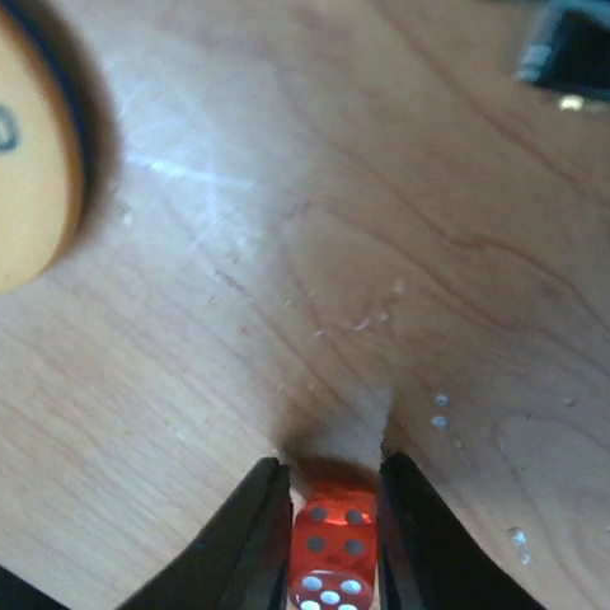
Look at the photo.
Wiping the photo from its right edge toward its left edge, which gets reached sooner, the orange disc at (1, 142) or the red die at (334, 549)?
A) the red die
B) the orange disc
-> A)
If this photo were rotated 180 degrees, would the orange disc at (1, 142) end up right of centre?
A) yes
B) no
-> A)
